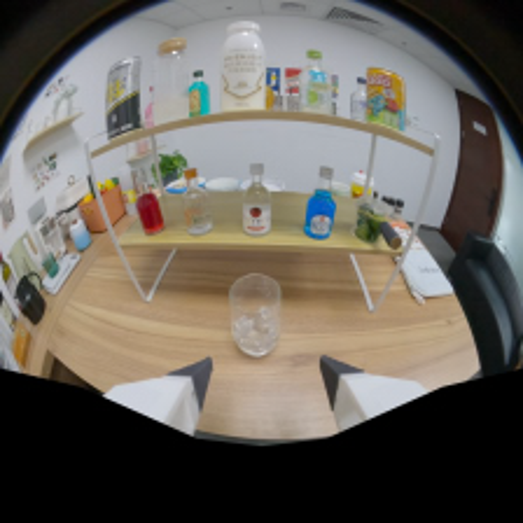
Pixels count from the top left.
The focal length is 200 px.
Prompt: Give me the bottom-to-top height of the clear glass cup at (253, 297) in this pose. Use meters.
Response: Around 0.135 m.

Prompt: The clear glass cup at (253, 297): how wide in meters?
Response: Around 0.055 m.

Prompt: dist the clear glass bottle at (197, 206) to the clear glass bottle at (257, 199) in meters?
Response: Around 0.083 m.

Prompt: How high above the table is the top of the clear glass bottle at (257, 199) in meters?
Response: Around 0.253 m.

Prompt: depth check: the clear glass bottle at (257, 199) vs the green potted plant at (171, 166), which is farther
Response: The green potted plant.

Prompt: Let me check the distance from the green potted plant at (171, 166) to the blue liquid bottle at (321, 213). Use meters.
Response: Around 1.369 m.

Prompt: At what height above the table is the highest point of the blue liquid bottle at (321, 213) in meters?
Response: Around 0.244 m.

